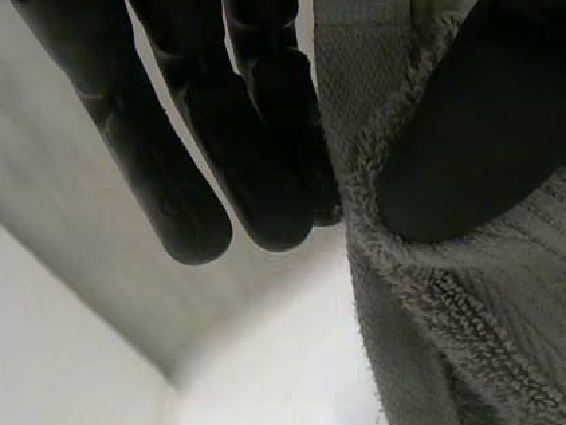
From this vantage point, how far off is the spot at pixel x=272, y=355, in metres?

0.544 m.

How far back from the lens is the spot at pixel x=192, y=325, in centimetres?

67.8 cm.

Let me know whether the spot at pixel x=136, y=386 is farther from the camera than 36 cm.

Yes.

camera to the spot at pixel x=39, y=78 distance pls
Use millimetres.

592 mm.

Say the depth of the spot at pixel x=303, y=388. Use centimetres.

45.4 cm.

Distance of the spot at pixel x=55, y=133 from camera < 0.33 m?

No.

